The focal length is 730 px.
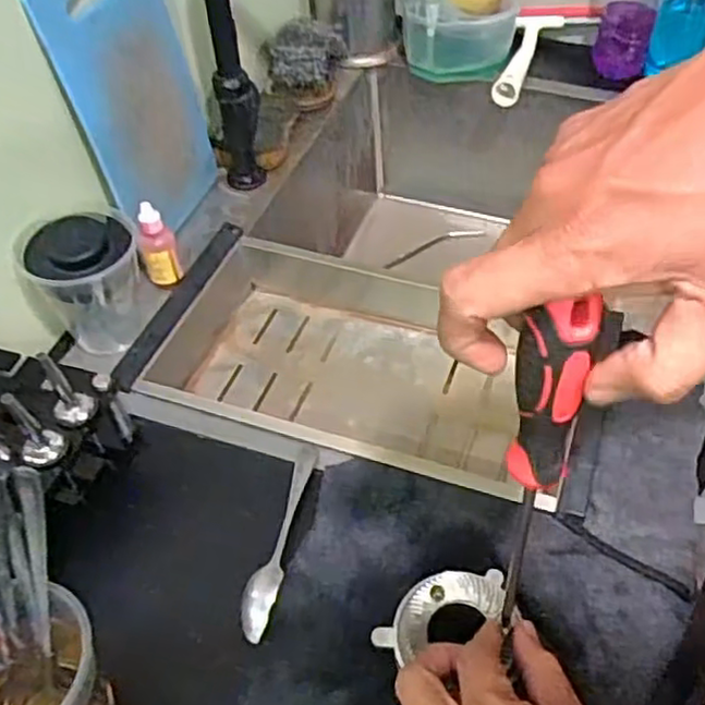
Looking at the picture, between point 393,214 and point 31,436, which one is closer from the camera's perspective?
point 31,436

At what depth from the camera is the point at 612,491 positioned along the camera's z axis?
505 millimetres

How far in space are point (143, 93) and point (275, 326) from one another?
0.230 m

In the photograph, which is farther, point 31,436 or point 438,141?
point 438,141

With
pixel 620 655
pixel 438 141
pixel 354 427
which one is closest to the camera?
pixel 620 655

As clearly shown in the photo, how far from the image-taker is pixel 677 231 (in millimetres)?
222

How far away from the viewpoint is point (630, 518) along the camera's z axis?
497mm

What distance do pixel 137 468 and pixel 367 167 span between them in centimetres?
60.1

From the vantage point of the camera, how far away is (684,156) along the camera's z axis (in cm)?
22.3

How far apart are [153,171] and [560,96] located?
49.0 cm

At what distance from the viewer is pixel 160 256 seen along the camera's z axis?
2.101 ft

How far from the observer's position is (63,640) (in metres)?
0.410

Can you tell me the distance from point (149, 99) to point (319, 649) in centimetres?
47.9

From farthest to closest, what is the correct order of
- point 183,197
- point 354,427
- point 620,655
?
point 183,197 > point 354,427 > point 620,655

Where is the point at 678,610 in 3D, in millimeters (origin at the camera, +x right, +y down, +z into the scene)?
(211, 168, 458)

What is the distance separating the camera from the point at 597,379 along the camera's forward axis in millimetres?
258

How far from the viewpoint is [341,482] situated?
1.713 feet

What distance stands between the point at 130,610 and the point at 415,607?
0.620ft

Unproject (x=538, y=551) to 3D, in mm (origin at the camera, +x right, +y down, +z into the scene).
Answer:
(127, 136, 487)

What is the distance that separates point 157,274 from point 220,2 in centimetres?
24.0

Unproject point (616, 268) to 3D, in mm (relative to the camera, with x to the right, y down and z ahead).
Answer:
(84, -27, 229)

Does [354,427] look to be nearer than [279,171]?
Yes

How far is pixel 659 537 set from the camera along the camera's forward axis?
1.607 ft
